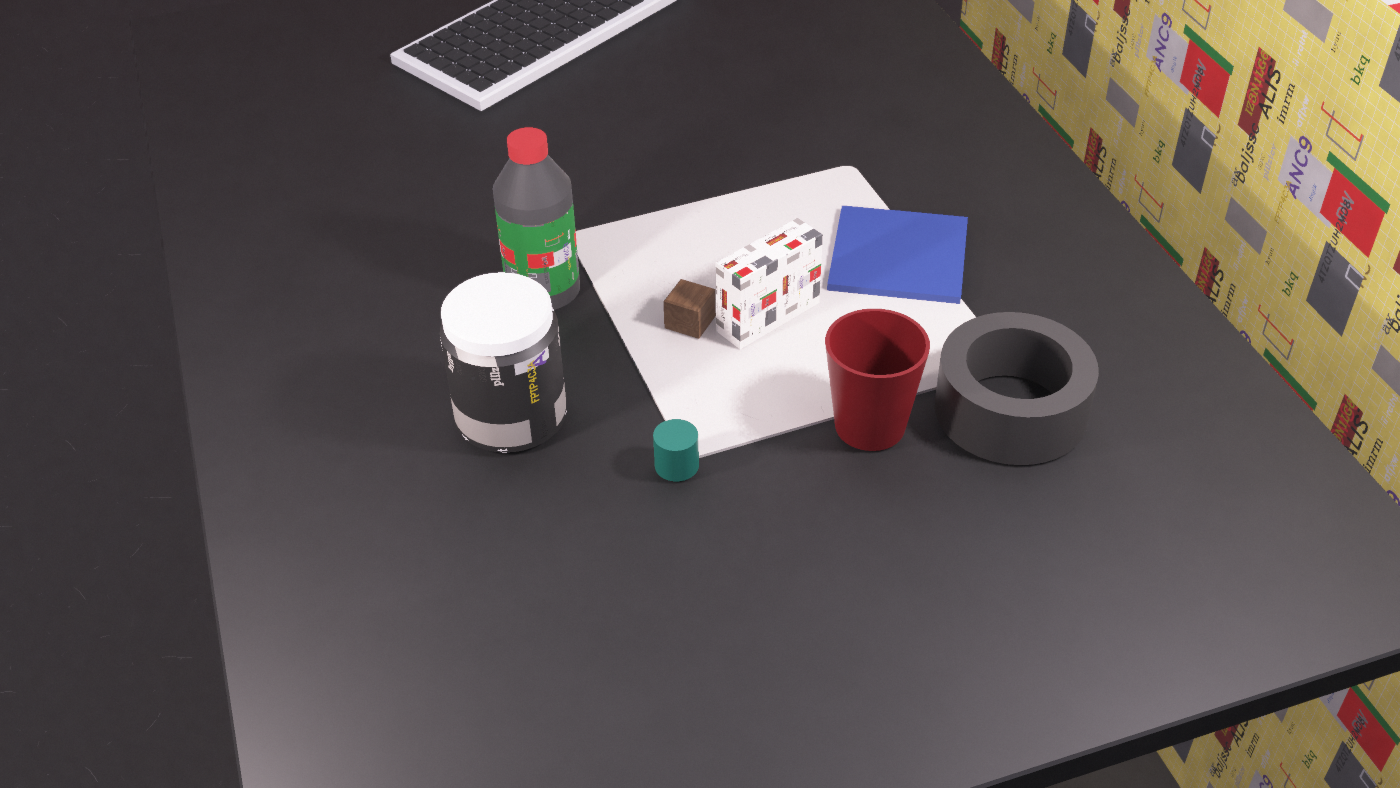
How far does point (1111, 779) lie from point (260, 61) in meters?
1.290

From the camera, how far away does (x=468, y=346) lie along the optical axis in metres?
1.044

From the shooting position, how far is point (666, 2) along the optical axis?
157.2cm

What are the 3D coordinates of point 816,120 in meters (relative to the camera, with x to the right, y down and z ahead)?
(0.108, -0.255, 1.421)

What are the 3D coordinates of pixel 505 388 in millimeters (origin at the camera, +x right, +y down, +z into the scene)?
(-135, -4, 1062)

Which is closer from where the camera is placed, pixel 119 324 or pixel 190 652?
pixel 190 652

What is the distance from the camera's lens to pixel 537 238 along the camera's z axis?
1.177m

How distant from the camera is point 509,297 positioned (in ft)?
3.510

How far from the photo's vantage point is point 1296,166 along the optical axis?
137.2 cm

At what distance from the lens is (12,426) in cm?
235.3

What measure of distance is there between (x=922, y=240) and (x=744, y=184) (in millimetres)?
175

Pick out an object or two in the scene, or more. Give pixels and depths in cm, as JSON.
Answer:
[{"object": "tile", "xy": [899, 254], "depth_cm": 125.9}, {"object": "box", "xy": [768, 282], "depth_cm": 116.4}]

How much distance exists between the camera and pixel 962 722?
94.0 cm

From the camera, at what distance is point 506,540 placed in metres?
1.052

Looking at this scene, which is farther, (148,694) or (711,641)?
(148,694)

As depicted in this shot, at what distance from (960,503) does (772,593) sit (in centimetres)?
15.6

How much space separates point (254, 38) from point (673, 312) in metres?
0.630
